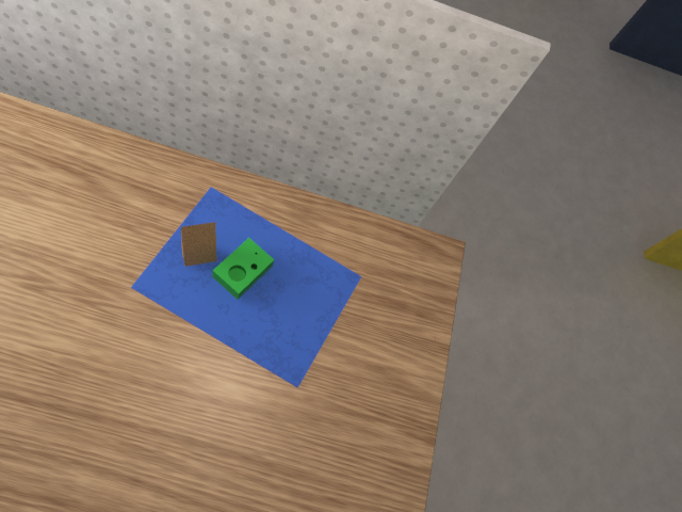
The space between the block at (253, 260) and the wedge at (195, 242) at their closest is 1.6 cm.
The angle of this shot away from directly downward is 27 degrees.
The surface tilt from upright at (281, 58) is 0 degrees.
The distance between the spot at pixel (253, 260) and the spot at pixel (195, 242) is 11.0 cm.
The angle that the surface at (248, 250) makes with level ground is 0 degrees.
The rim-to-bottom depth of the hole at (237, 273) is 1.5 cm.
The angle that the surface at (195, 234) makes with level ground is 76 degrees.
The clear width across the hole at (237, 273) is 3.2 cm.
